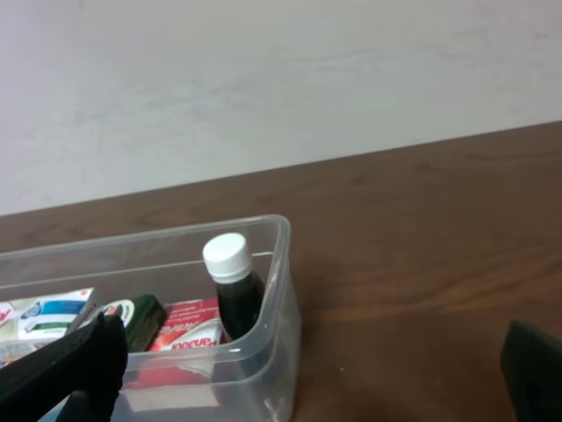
**Question:** I'd like the distance from the camera to the spot at pixel (79, 26).
**Answer:** Approx. 0.545 m.

**Question:** Farther one, the spot at pixel (433, 338) or the spot at pixel (281, 156)?
**Answer:** The spot at pixel (281, 156).

**Question:** how far away is the spot at pixel (422, 321) from the camera in this shot
**Answer:** Approx. 0.297 m.

**Question:** Which is nearer to us in this shot, the spot at pixel (449, 83) or the spot at pixel (466, 325)?
**Answer:** The spot at pixel (466, 325).

**Question:** Camera-to-spot at pixel (515, 279) range?
**Answer:** Approx. 0.306 m.

**Question:** What is the distance between the spot at pixel (449, 83) and the spot at pixel (281, 156), measured point to point?
**Answer:** Approx. 0.272 m.

